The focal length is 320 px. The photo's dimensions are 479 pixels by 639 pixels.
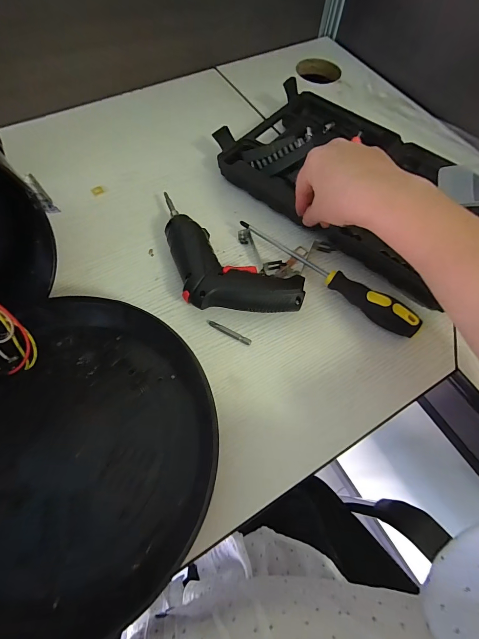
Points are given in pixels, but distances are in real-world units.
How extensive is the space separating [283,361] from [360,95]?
49.1cm

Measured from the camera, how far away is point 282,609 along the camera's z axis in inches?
8.96

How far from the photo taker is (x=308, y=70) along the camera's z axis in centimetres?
57.8

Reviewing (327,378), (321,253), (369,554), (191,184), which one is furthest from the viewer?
(369,554)

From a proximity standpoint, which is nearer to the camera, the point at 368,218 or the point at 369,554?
the point at 368,218

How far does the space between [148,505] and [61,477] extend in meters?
0.075

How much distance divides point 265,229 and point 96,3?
49.6cm

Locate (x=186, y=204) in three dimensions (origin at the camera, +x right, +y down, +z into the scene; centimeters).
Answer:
(-6.8, -14.6, 40.1)

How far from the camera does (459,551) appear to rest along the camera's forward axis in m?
0.202

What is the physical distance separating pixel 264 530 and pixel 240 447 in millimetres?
217

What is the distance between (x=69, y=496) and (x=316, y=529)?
1.222ft

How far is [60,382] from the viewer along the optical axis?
0.971ft

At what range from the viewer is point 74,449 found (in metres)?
0.270

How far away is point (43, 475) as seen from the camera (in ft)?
0.852

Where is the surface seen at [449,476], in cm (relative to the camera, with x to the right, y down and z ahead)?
(33.1, 24.8, 50.1)

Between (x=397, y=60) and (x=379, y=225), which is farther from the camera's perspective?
(x=397, y=60)

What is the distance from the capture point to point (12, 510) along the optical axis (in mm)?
245

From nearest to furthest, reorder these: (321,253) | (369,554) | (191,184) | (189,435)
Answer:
1. (189,435)
2. (321,253)
3. (191,184)
4. (369,554)

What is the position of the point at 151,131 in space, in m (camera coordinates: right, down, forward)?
(-0.130, -0.279, 0.471)

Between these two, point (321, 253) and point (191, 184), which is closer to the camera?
point (321, 253)

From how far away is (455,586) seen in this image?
195 millimetres

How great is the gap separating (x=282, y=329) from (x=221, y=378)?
83mm

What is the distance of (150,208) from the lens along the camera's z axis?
400mm
